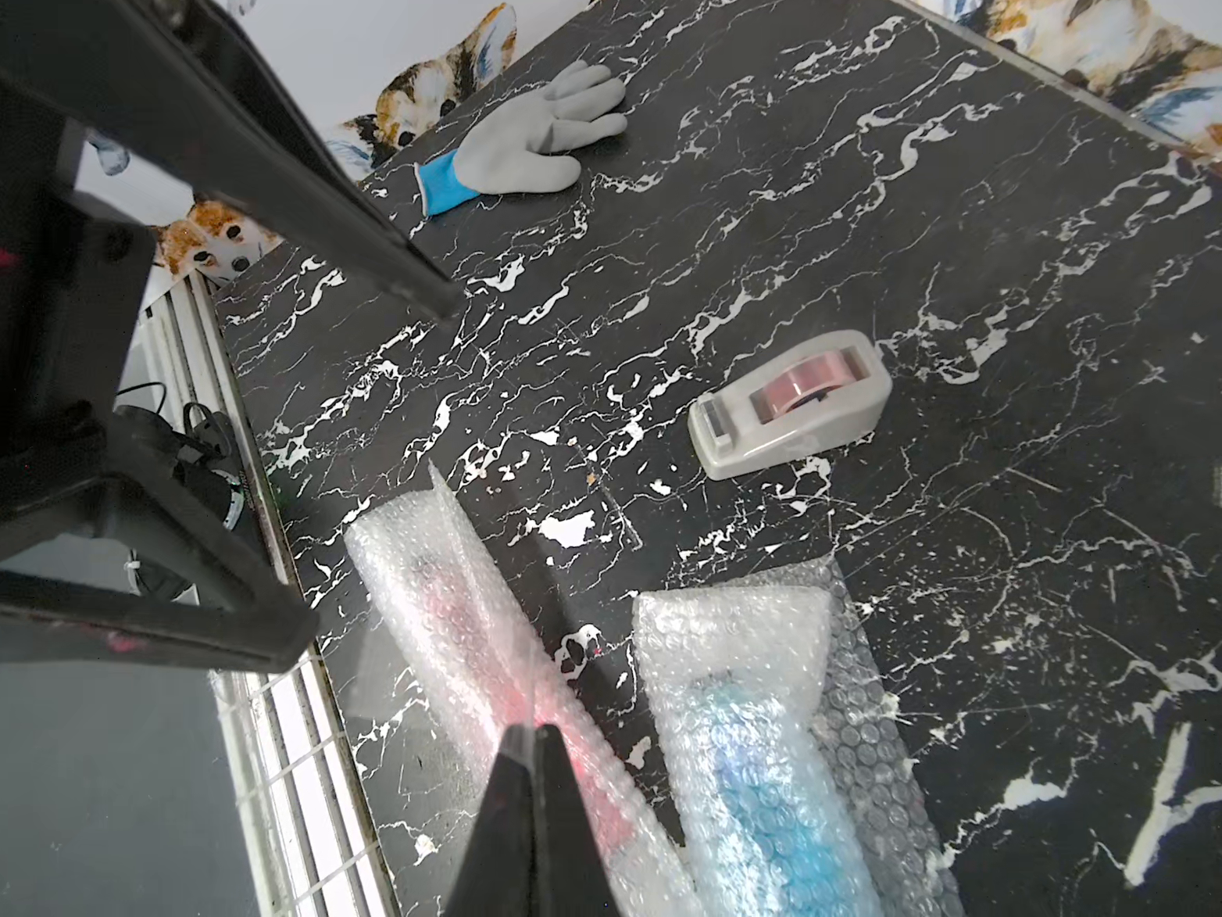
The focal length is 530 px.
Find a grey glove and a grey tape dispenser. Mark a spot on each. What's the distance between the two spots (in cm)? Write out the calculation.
Grey glove: pixel (531, 145), depth: about 51.8 cm
Grey tape dispenser: pixel (791, 406), depth: about 33.2 cm
Offset across the image: about 30.5 cm
Depth offset = 51.8 - 33.2 = 18.6 cm
Total distance = sqrt(offset across the image^2 + depth offset^2) = sqrt(30.5^2 + 18.6^2) = 35.7 cm
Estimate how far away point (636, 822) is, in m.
0.282
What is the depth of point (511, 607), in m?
0.351
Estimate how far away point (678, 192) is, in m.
0.472
